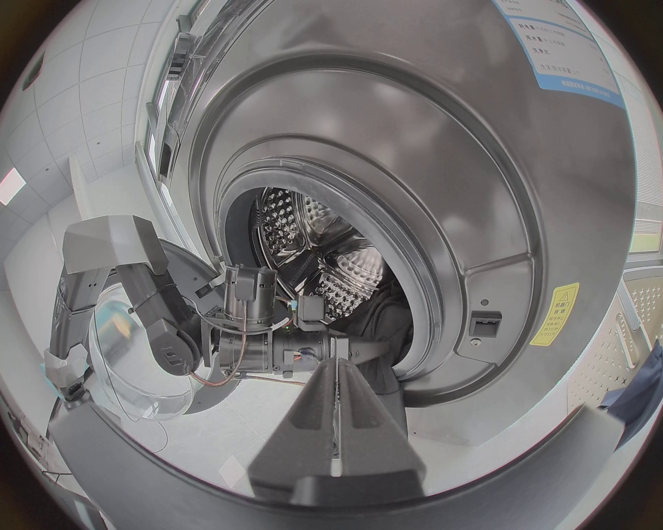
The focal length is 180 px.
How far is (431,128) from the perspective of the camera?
6.8 centimetres

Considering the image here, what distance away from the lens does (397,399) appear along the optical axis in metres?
0.191

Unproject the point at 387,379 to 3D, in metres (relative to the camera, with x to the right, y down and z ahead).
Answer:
(0.069, 0.145, 0.197)

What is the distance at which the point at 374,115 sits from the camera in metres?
0.079

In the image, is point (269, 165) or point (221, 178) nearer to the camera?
point (269, 165)

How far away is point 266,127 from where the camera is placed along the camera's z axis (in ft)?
0.383

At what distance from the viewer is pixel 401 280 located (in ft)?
0.424

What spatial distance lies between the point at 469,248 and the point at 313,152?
4.74 inches

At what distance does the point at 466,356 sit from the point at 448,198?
5.74 inches

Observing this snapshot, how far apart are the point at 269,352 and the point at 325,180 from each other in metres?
0.173

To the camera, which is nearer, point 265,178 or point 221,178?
point 265,178

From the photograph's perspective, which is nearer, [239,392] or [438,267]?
[438,267]

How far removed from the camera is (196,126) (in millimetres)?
144

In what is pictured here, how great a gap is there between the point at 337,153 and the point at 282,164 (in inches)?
1.99

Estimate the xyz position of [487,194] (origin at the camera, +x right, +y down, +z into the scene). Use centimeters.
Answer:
(7.9, -3.6, 7.0)

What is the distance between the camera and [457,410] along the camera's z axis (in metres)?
0.176

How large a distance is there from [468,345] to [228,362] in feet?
0.770

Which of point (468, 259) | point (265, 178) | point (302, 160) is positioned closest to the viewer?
point (468, 259)

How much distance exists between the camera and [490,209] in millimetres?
73

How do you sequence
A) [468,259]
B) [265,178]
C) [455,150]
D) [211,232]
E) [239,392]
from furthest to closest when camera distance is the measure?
[239,392] → [211,232] → [265,178] → [468,259] → [455,150]

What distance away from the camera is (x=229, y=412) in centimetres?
55.4

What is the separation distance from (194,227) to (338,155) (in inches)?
14.12

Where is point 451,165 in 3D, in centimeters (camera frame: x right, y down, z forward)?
(6.0, -5.0, 7.4)
